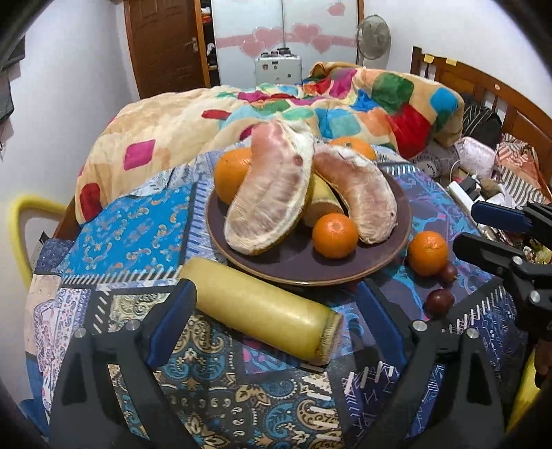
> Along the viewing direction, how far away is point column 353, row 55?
1532 mm
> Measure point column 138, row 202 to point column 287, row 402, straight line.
271 mm
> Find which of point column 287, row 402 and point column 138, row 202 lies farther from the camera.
point column 138, row 202
